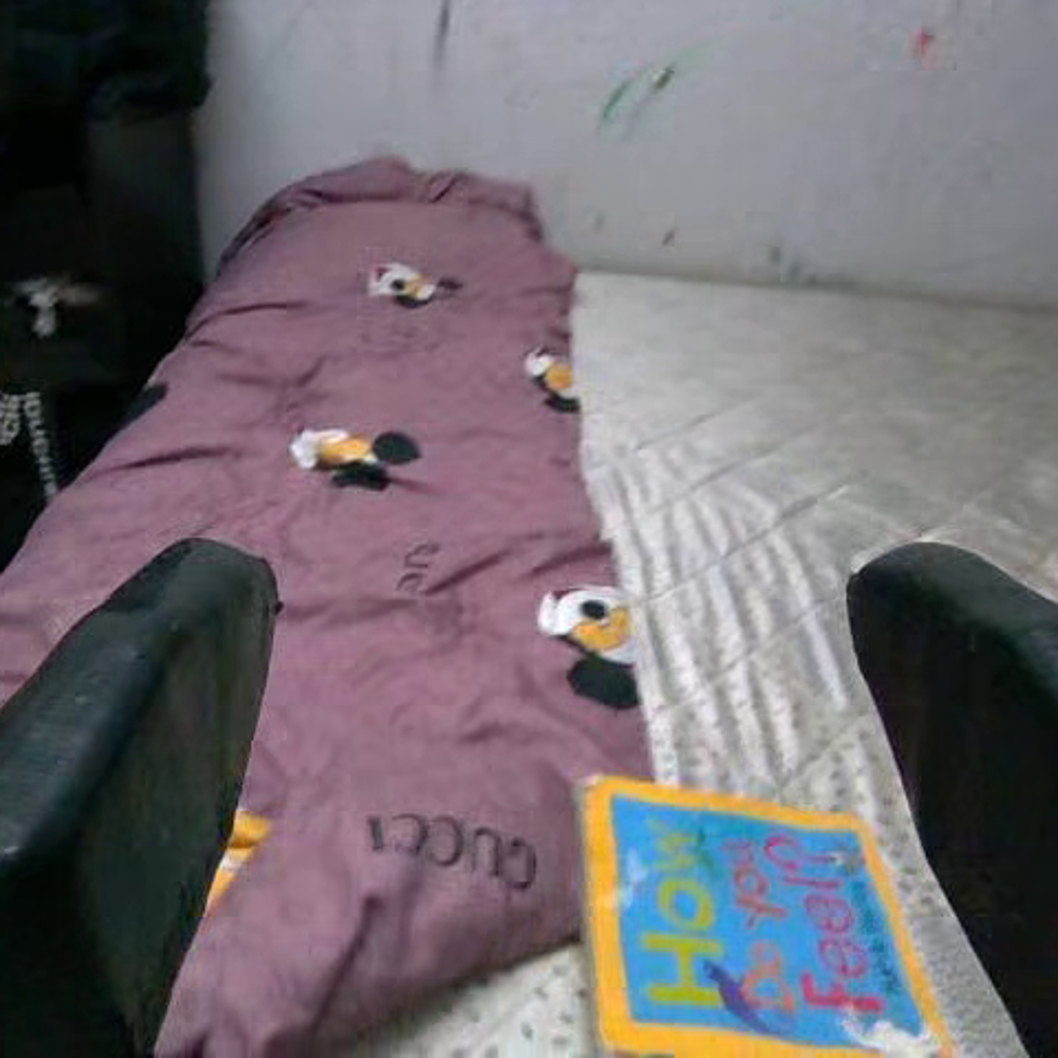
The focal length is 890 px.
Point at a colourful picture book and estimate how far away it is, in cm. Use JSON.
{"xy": [750, 942], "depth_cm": 43.0}
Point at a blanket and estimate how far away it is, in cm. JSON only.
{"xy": [358, 620], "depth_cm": 61.6}
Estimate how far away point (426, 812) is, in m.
0.447
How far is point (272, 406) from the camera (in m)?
0.888
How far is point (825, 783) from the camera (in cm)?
51.9
